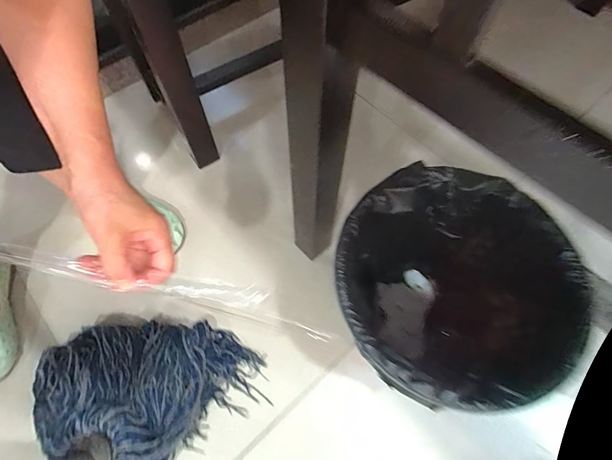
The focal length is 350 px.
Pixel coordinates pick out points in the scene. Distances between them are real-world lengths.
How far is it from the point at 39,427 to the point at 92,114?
47.2cm

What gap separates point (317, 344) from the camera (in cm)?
59.7

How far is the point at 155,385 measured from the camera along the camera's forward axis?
50.7 cm

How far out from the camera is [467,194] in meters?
0.43

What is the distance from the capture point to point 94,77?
28.9 centimetres

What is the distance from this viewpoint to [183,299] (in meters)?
0.63

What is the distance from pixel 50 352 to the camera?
20.59 inches

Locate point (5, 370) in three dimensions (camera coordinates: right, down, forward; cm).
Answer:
(-48.2, 22.5, 55.8)

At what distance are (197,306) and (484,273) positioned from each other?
471 millimetres

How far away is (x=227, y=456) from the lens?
1.714 feet

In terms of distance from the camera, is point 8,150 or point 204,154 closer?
point 8,150

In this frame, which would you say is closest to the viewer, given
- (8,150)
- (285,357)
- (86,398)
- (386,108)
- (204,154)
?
(8,150)

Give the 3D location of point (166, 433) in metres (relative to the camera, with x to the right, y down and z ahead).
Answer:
(-0.194, 0.283, 0.485)

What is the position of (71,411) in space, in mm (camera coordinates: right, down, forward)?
(-327, 252, 485)

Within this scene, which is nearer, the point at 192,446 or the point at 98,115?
the point at 98,115

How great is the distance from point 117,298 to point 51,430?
0.21 meters

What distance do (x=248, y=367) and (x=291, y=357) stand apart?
71 mm

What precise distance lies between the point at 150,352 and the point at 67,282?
0.24 metres

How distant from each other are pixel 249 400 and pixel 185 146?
0.54 meters

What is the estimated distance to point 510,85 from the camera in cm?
20.0

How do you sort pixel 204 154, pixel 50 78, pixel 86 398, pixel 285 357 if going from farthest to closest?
1. pixel 204 154
2. pixel 285 357
3. pixel 86 398
4. pixel 50 78

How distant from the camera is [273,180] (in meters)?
0.75

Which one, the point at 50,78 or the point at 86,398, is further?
the point at 86,398
